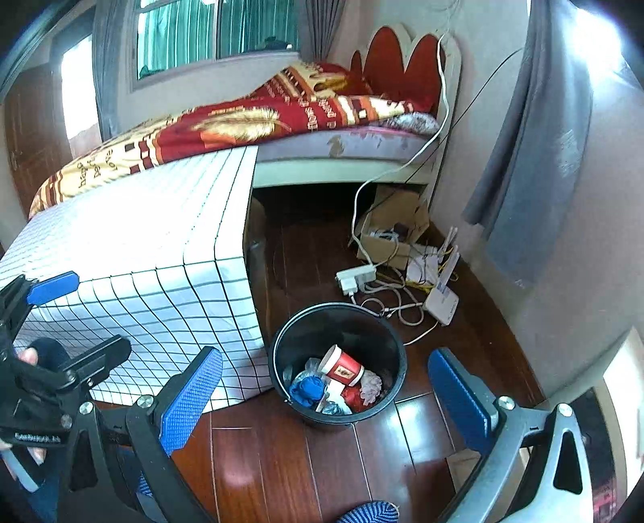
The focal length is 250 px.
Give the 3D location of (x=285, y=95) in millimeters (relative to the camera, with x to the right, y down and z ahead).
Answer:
(-248, -1149, 1236)

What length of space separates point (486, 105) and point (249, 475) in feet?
4.20

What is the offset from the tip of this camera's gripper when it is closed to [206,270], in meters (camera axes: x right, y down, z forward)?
(-0.156, -0.046, 0.170)

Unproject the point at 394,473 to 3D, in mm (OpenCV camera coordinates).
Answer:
(167, 465, 432)

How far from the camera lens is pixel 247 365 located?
50.2 centimetres

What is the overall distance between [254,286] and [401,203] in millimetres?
701

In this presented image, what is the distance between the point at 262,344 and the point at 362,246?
559 millimetres

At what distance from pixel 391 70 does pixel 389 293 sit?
1186mm

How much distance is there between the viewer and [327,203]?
122.8cm

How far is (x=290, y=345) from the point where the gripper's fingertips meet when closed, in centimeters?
37.6

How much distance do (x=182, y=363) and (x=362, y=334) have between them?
0.40 m

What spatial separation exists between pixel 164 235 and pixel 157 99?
7.171ft

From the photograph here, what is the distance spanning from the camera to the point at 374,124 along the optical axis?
74.0 cm

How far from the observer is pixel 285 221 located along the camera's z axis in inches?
44.78

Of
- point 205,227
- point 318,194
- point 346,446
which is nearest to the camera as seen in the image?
point 205,227

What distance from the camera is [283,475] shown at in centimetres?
42.9

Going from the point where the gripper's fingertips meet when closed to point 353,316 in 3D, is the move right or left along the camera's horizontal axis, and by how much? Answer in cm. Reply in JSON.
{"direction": "right", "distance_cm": 5.8}

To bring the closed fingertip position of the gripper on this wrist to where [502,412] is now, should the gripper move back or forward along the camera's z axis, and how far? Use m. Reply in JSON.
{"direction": "back", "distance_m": 0.071}

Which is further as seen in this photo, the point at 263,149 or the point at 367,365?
the point at 263,149

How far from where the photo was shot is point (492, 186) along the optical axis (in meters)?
0.50

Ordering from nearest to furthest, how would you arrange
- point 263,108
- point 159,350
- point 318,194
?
point 159,350 < point 263,108 < point 318,194

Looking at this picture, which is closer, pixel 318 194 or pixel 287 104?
pixel 287 104

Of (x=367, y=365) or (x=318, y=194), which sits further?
(x=318, y=194)

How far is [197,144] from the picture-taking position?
0.62 m

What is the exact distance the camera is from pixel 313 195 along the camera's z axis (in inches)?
47.87

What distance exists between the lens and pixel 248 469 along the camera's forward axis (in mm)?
430

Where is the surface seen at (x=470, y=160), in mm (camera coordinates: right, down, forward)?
(534, -428, 716)
